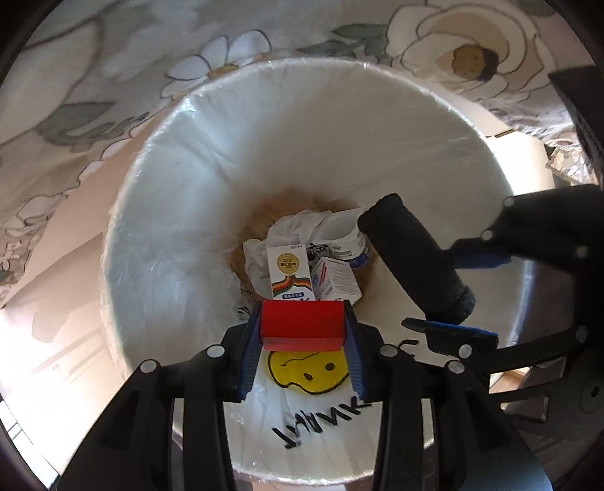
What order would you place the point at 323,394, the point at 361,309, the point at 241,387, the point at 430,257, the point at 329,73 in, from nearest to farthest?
1. the point at 241,387
2. the point at 329,73
3. the point at 430,257
4. the point at 323,394
5. the point at 361,309

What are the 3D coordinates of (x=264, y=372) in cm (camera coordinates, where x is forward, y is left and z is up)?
(19.5, 3.8, -11.4)

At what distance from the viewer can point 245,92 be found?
0.085 meters

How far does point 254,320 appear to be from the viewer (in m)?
0.098

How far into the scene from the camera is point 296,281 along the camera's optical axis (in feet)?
0.883

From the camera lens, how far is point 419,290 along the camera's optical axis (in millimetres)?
115

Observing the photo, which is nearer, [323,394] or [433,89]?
[433,89]

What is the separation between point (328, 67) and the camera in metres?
0.081

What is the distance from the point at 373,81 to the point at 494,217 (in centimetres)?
12.3

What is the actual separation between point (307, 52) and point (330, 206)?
0.244m

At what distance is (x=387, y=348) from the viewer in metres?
0.076

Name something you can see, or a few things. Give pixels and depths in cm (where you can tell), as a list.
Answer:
- red block (302, 321): 10.1 cm
- small box (336, 281): 27.1 cm
- white bin (159, 159): 7.9 cm
- milk carton (289, 276): 27.2 cm
- floral cloth (94, 68)
- sunlit pale floor (49, 302)

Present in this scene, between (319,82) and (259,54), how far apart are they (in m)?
0.036

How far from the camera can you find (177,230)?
12.3 centimetres

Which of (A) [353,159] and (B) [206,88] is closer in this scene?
(B) [206,88]

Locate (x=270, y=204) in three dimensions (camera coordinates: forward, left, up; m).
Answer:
(0.320, 0.049, 0.065)

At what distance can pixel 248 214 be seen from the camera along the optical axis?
11.39 inches

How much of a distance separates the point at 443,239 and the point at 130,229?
228mm
